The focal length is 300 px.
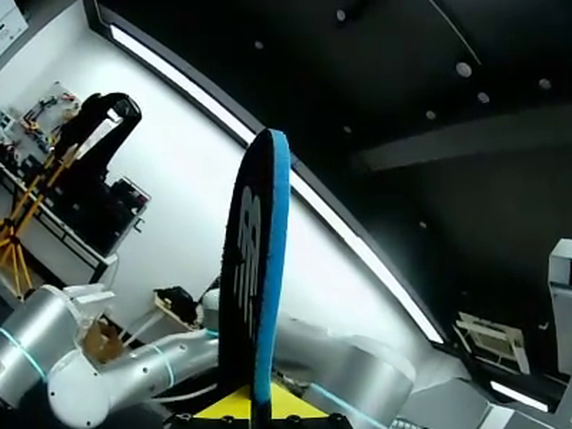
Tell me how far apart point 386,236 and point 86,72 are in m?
4.046

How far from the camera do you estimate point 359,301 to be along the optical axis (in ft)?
12.282

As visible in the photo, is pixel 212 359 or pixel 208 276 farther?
pixel 208 276

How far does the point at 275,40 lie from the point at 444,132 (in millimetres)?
1853

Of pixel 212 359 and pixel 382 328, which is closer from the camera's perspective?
pixel 212 359

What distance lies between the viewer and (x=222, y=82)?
2857mm

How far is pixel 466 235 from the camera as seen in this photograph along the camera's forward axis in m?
2.992

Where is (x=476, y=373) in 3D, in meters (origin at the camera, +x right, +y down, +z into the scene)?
(3.021, 2.251, 3.486)

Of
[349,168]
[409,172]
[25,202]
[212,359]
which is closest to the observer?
[212,359]

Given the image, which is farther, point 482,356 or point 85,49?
point 482,356

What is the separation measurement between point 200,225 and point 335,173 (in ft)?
5.040

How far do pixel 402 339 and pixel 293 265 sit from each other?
2.208 metres

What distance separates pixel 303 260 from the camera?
3457mm

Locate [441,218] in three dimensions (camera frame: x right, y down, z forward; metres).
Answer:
(1.774, -0.025, 3.151)

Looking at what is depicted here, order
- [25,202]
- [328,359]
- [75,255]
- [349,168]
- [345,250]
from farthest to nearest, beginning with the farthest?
[345,250], [349,168], [75,255], [25,202], [328,359]

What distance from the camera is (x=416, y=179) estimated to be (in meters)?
3.041

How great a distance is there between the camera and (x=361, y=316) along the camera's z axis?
3753mm

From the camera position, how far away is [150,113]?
291.3 centimetres

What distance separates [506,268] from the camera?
2.721 metres

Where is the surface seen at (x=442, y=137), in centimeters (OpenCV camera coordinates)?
(116.9, -61.9, 201.7)

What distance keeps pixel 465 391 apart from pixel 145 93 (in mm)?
3535

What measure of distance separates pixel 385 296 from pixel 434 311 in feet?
2.585

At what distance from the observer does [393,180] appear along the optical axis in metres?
3.351
